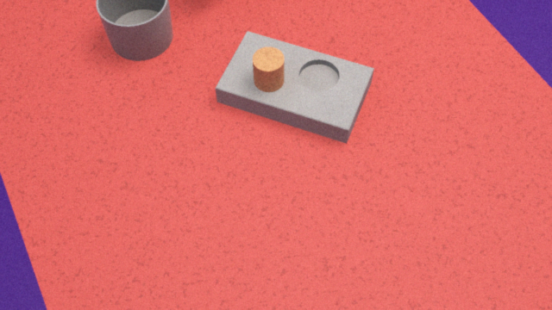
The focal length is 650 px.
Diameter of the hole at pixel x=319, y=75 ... 2.4 centimetres
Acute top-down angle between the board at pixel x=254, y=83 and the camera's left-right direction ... 22°
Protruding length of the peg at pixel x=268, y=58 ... 1.9 centimetres
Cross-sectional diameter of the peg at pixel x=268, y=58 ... 1.8 centimetres
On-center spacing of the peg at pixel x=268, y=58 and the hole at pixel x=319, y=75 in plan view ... 3.0 centimetres
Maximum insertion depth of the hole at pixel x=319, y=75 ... 0.4 centimetres
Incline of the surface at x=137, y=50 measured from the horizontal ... 87°
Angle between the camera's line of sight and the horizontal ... 58°
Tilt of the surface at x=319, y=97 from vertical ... 90°
